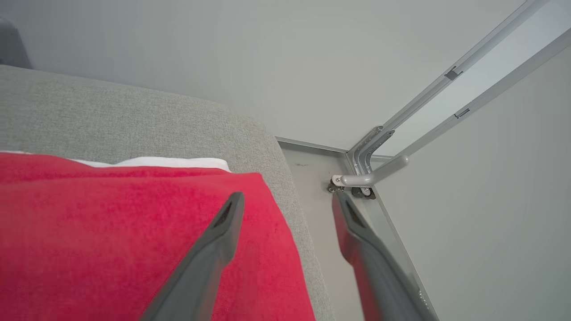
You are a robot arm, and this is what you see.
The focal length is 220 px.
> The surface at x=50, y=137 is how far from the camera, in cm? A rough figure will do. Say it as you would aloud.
seventeen centimetres
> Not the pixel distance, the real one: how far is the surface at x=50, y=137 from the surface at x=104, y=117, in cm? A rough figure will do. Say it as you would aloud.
five centimetres
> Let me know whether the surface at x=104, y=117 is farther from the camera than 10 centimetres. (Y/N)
Y
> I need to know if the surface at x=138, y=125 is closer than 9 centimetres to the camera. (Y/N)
N
